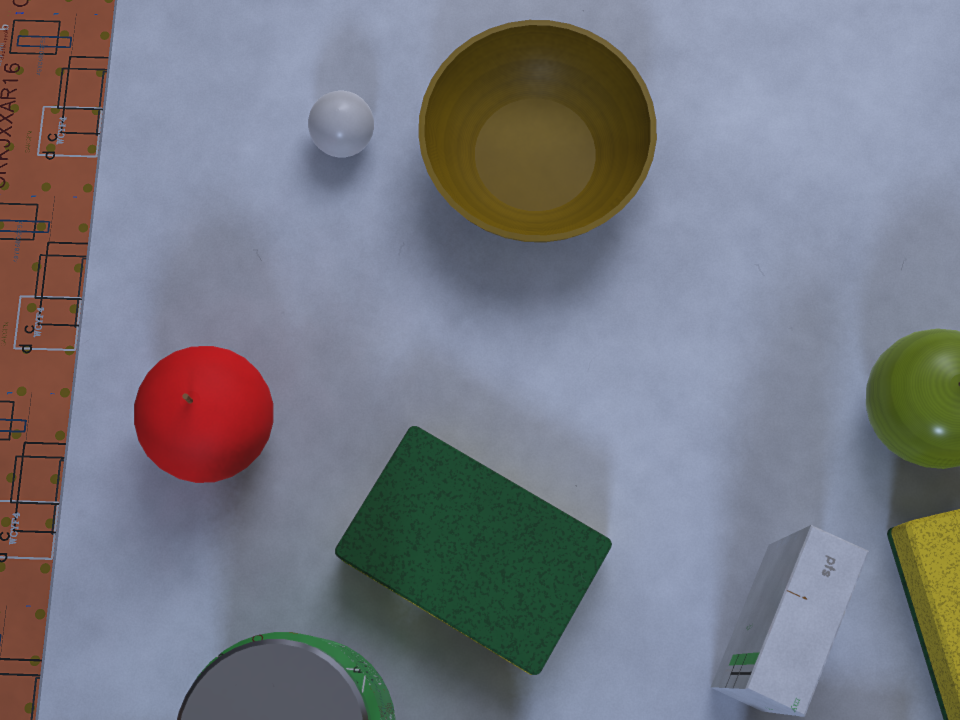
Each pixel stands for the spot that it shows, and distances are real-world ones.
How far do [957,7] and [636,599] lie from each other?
0.36 meters

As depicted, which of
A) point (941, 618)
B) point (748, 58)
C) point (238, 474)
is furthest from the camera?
point (748, 58)

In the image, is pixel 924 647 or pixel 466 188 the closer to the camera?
pixel 924 647

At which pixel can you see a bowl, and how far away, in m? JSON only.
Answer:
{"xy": [537, 130], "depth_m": 0.674}

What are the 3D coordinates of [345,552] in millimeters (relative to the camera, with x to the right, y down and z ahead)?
(-62, 89, 598)

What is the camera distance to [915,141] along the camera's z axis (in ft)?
2.22

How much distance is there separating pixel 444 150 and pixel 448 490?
0.18 m

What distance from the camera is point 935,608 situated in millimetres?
587

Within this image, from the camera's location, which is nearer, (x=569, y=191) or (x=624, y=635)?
(x=624, y=635)

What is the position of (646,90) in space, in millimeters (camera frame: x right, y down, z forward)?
(83, -134, 643)

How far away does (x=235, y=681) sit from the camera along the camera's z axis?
0.51 m

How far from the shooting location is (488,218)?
0.65m

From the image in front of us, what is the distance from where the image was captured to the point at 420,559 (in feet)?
1.96

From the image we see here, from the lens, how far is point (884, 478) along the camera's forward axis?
634 mm

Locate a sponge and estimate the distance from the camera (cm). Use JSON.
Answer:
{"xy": [474, 549], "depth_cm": 59.8}

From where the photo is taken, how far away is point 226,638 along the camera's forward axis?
61.7cm

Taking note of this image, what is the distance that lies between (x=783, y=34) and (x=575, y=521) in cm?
29.0

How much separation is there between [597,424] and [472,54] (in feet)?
0.65

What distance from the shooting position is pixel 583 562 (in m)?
0.60
